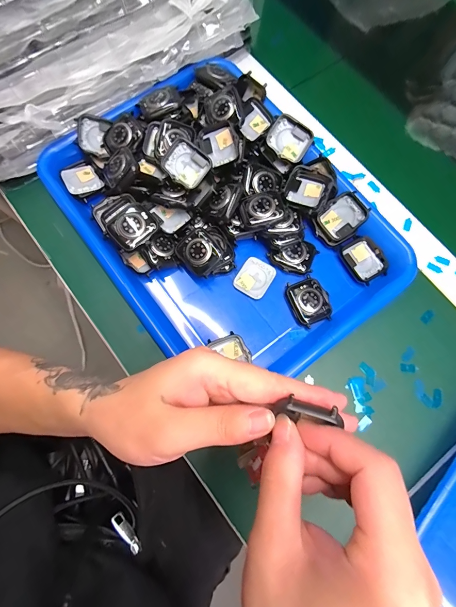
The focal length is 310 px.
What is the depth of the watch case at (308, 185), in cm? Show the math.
Opposite edges: (286, 182), (326, 200)
Real size ≈ 4.4 cm
Size in the image = sqrt((326 - 286)^2 + (200 - 182)^2) = 44 px
Distance from the camera = focal length * real size / size in the image = 310 * 4.4 / 44 = 31.0 cm
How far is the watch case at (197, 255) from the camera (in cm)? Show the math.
Opposite edges: (185, 236), (217, 268)
Real size ≈ 4.4 cm
Size in the image = sqrt((217 - 185)^2 + (268 - 236)^2) = 45 px
Distance from the camera = focal length * real size / size in the image = 310 * 4.4 / 45 = 30.3 cm
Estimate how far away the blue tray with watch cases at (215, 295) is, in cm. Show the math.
Opposite edges: (116, 106), (318, 360)
Real size ≈ 32.5 cm
Size in the image = sqrt((318 - 116)^2 + (360 - 106)^2) = 325 px
Distance from the camera = focal length * real size / size in the image = 310 * 32.5 / 325 = 31.0 cm
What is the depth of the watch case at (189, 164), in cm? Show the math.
Opposite edges: (168, 150), (204, 178)
Real size ≈ 4.5 cm
Size in the image = sqrt((204 - 168)^2 + (178 - 150)^2) = 46 px
Distance from the camera = focal length * real size / size in the image = 310 * 4.5 / 46 = 30.3 cm
